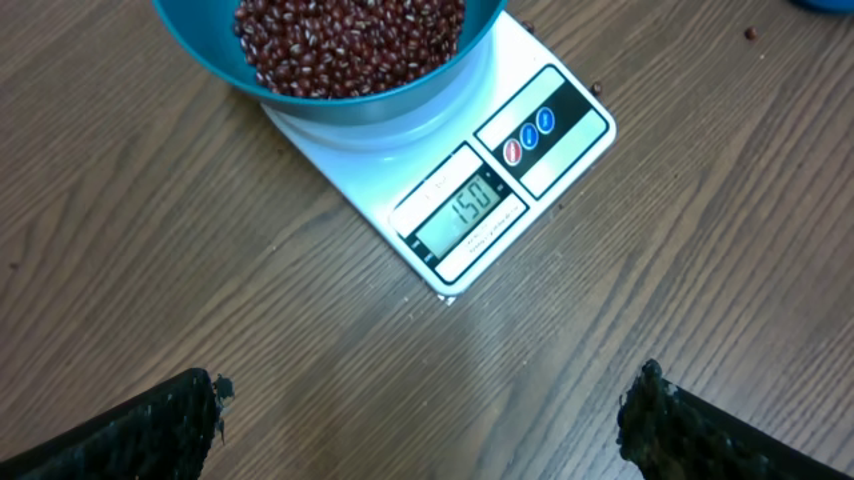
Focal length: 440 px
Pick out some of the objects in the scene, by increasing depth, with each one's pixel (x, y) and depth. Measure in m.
1. blue bowl: [203, 28], 0.205 m
2. white digital kitchen scale: [450, 183], 0.255 m

